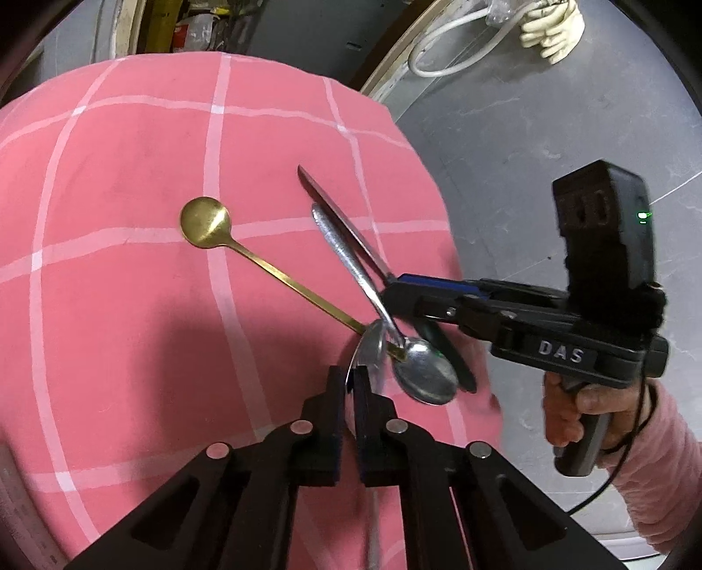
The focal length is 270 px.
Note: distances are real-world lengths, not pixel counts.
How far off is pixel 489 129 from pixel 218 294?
683 mm

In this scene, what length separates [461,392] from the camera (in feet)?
0.55

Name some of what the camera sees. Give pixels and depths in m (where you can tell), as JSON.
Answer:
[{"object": "pink checked cloth", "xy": [132, 176], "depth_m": 0.096}, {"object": "white cable", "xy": [442, 72]}, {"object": "knife", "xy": [334, 206], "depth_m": 0.158}, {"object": "gold spoon", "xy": [204, 222], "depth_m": 0.115}, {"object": "silver spoon", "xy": [369, 347], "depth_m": 0.135}]

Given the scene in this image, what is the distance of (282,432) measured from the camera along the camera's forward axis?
0.07 meters

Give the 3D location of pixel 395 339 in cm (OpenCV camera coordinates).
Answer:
(2.7, 1.9, 15.0)

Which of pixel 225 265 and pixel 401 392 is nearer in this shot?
pixel 225 265

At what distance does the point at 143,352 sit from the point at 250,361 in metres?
0.05

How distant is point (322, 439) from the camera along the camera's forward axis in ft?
0.24

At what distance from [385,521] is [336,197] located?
0.20 metres

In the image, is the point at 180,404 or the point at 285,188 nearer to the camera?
the point at 180,404

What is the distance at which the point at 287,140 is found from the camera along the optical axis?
6.21 inches

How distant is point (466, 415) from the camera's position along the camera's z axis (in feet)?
0.54

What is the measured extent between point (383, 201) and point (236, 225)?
4.27 inches

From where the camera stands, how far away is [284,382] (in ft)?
0.38

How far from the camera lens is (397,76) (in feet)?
1.78

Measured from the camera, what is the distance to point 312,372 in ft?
0.41

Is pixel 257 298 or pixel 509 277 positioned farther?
pixel 509 277

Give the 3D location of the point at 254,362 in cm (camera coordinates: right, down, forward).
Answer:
(-4.0, 2.5, 11.2)
